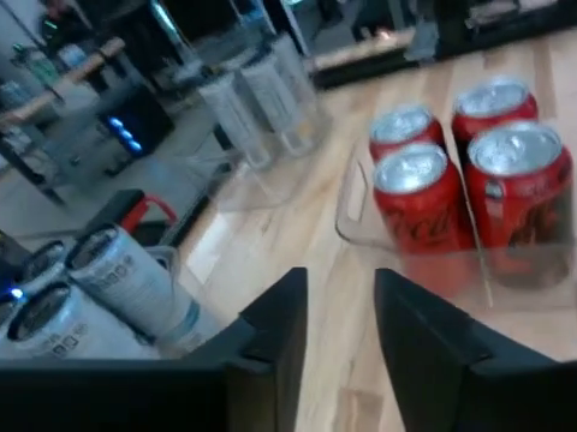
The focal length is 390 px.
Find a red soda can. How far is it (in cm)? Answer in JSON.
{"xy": [519, 172], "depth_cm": 24.2}
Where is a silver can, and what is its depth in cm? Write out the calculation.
Position in the image: (238, 121)
Edges: (214, 79), (264, 168)
Apparent size = √((264 − 214)² + (168 − 79)²) = 102 px
Actual size ≈ 15.6 cm
Distance = focal length × actual size ÷ apparent size = 390 × 15.6 ÷ 102 = 59.6 cm
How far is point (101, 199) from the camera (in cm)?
320.2
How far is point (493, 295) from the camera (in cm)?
30.6
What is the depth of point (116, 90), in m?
3.557
